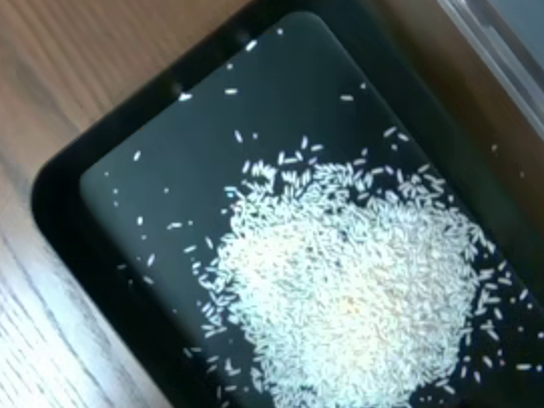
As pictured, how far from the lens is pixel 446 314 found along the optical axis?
36.3 cm

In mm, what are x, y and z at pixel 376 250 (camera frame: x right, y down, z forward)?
(53, 24, 358)

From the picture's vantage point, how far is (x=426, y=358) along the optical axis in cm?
36.3

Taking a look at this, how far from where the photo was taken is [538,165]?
36.4cm

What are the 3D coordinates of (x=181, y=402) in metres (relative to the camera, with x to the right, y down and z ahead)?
(-0.049, 0.107, 0.349)

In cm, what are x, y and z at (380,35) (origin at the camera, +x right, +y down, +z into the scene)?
(5.3, -8.5, 34.5)

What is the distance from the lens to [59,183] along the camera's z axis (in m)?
0.34

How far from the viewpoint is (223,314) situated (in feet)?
1.17

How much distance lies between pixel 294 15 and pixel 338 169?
8.4 centimetres

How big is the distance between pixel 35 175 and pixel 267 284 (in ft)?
0.46

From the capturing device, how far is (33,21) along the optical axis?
0.34m

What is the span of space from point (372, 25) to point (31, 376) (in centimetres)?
26.5

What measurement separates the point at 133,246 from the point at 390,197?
0.454 ft

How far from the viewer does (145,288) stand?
352 mm

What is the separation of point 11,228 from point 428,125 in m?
0.23

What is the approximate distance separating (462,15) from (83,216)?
0.735 ft

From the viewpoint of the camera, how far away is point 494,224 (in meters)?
0.36

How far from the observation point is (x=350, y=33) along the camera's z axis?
1.148 ft
